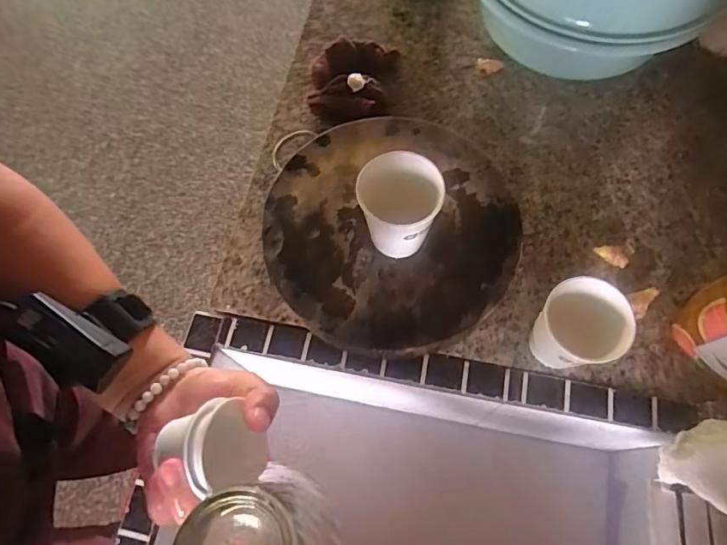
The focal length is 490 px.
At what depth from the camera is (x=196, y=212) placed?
56.29 inches

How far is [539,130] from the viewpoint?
0.582 metres

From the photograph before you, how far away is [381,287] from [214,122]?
1225 mm

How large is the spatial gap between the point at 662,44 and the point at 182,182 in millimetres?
1281

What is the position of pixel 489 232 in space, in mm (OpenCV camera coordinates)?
(128, -40, 492)

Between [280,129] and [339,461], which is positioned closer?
[280,129]

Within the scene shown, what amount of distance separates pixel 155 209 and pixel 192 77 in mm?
484

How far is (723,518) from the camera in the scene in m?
0.394

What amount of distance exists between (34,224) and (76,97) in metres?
1.529

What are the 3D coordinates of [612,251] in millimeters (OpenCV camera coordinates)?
(263, -22, 510)

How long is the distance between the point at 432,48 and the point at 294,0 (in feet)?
4.328

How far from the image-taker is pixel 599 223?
53.8 cm

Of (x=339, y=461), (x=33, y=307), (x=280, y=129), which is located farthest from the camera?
(x=339, y=461)

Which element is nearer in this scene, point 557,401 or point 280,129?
point 557,401

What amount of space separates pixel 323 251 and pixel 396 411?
11.14 inches

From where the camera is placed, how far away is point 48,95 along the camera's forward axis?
5.182ft

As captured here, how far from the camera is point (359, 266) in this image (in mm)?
486

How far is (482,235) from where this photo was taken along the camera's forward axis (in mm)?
492

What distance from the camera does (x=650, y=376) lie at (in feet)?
1.560

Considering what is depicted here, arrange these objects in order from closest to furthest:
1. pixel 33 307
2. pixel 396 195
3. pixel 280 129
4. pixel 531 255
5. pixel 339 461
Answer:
1. pixel 33 307
2. pixel 396 195
3. pixel 531 255
4. pixel 280 129
5. pixel 339 461

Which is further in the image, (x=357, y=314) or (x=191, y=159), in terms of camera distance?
(x=191, y=159)

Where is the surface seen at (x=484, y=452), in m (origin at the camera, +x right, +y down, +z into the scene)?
(0.164, 0.243, 0.657)

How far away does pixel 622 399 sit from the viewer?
1.534 feet
